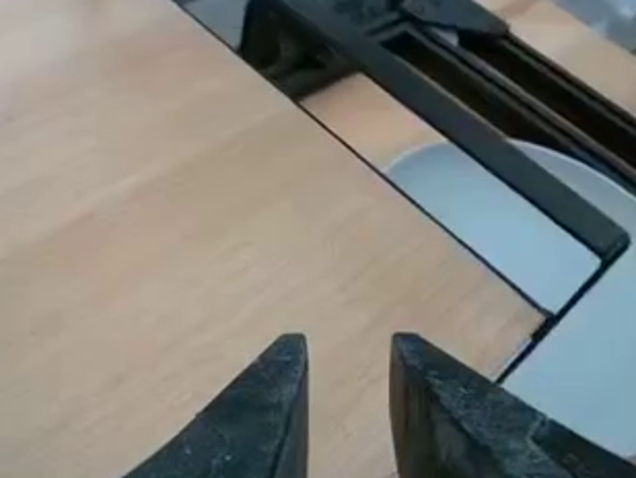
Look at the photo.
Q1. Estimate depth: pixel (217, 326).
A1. 0.139 meters

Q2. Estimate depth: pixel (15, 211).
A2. 0.152 meters

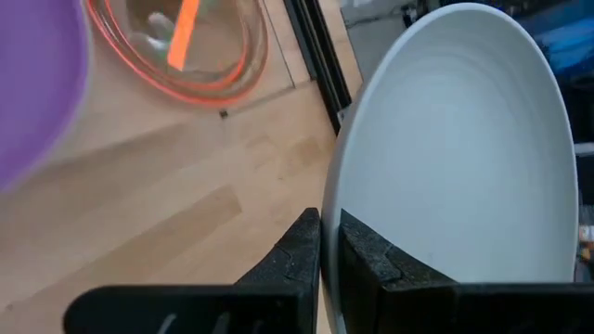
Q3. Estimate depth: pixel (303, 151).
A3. 0.555 meters

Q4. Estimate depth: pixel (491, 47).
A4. 0.151 meters

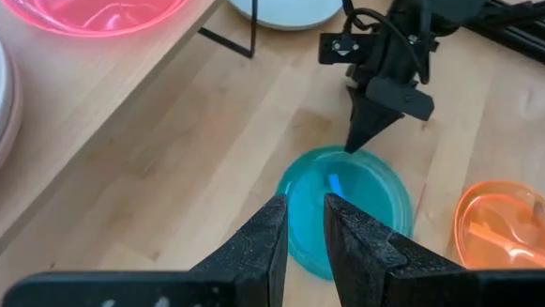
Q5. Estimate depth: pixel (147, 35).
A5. 0.245 meters

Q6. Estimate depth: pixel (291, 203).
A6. 0.350 meters

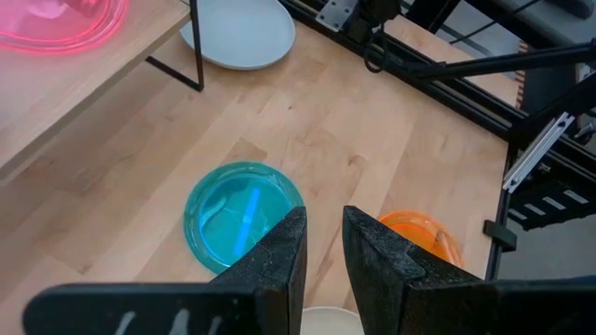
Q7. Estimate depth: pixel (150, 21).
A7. 0.313 meters

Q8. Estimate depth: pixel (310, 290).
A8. 0.380 meters

